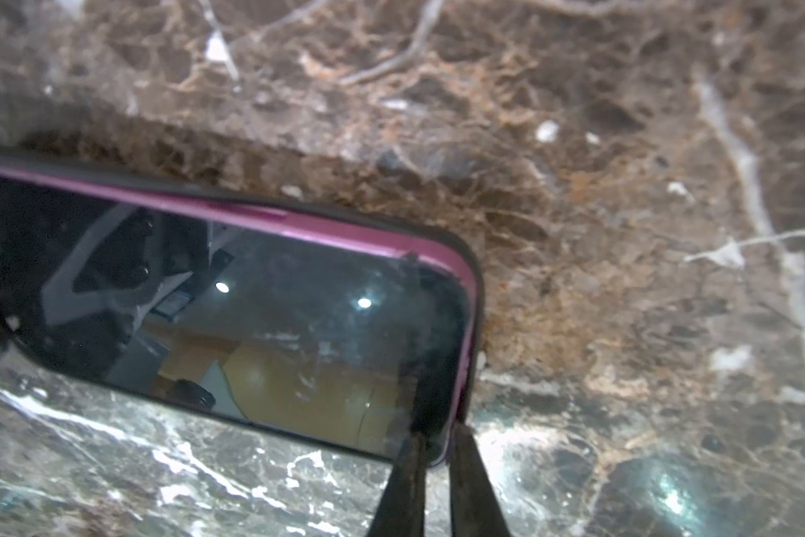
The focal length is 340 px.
wrist camera vertical offset from the gripper's centerline to the dark phone at x=197, y=306
In cm, please. Count up as positive.

3.6

How much reach is still needed along the approach axis to get level with the dark phone at x=197, y=306 (cm)?

1.2

Operator check: the dark phone at x=197, y=306 left or right of TCP?

left

